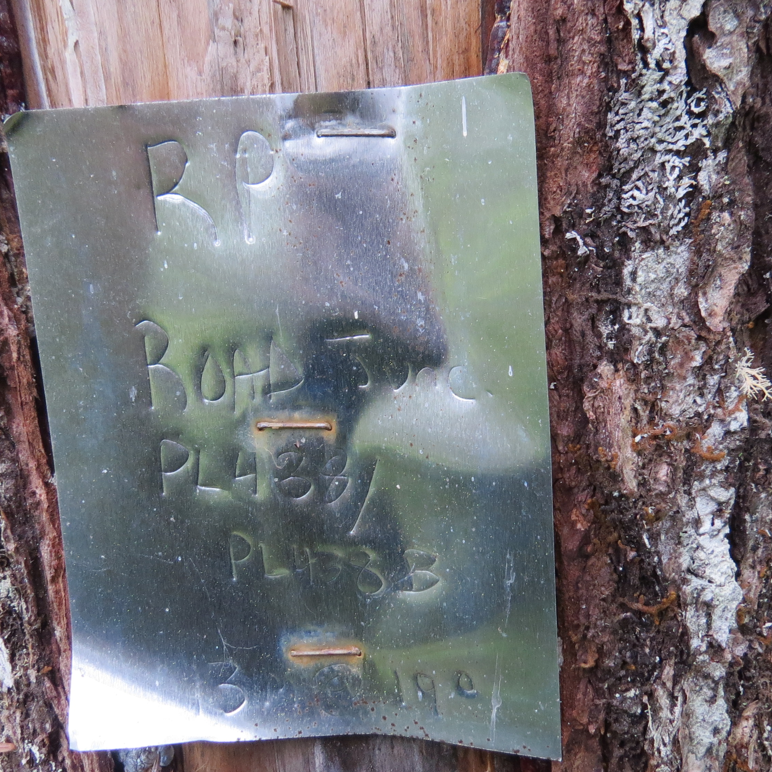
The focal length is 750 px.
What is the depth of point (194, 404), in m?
0.110
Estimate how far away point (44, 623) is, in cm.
12.1
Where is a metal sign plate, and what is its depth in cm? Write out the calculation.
Pixel: (299, 415)
Opposite edges: (250, 97), (343, 734)
Apparent span = sqrt((343 - 250)^2 + (734 - 97)^2) = 644 px
True span ≈ 9.3 cm
Distance = focal length * true span / apparent span = 750 * 9.3 / 644 = 10.8 cm
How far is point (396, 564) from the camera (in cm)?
11.1
